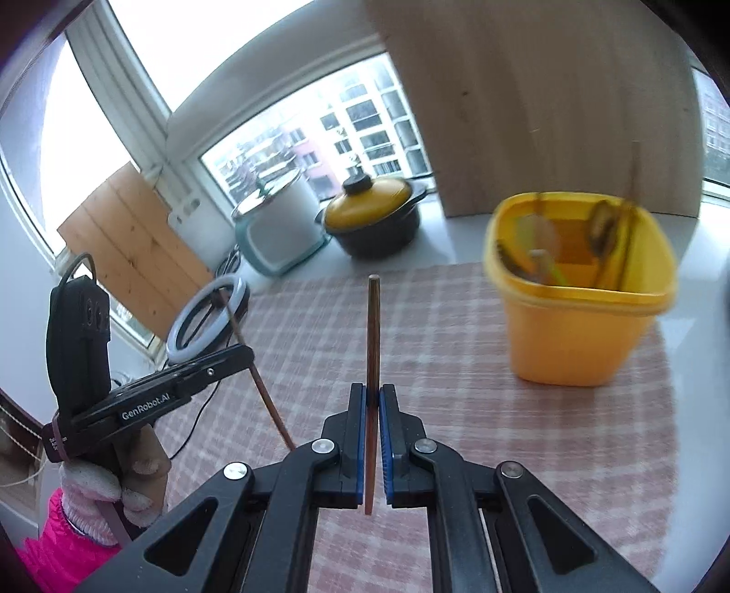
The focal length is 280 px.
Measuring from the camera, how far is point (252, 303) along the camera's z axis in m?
0.527

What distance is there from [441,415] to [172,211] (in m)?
0.770

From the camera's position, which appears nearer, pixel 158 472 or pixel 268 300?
pixel 158 472

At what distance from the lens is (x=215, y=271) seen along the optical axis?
2.339 feet

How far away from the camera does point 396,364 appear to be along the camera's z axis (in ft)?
1.023

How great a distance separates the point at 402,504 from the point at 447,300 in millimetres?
295

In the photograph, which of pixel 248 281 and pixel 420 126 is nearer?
pixel 420 126

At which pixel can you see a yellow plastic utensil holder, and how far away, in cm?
(579, 329), 14.2 cm

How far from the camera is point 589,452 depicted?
0.166 meters

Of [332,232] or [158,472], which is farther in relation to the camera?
[332,232]

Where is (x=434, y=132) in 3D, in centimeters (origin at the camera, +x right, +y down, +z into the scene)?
(10.1, -28.0, 35.3)

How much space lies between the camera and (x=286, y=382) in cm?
35.9

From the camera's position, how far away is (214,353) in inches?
7.34

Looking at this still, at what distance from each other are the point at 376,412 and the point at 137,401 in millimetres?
124

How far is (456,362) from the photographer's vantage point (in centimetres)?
28.3

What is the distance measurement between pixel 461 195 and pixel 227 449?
52.7 centimetres

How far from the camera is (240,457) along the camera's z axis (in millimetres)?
308

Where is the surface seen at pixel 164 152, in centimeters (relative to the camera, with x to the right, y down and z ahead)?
(-55.4, -44.9, 51.5)
